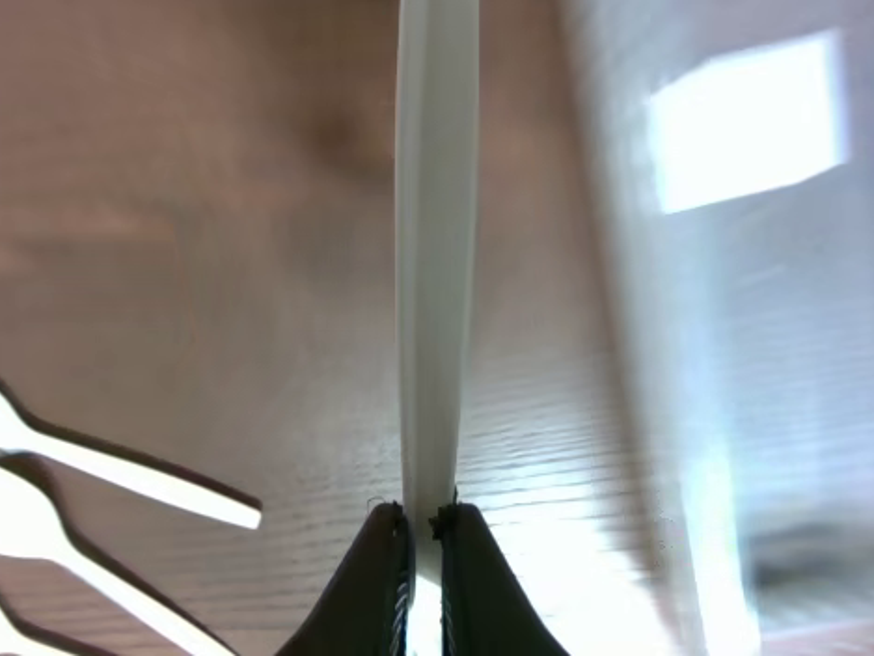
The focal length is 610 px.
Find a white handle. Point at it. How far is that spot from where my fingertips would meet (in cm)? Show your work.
Where the fingertips would meet: at (410, 536), depth ≈ 9.5 cm
White handle: at (123, 472), depth ≈ 24.8 cm
Forward = object depth − fingertip depth = 24.8 − 9.5 = 15.3 cm
Right of the fingertips ≈ -11.9 cm
Down from the fingertips ≈ 2.8 cm
Distance = √(forward² + right² + down²) = √(15.3² + (-11.9)² + 2.8²) = 19.6 cm
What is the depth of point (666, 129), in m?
0.218
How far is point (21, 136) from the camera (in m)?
0.225
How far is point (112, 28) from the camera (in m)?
0.218
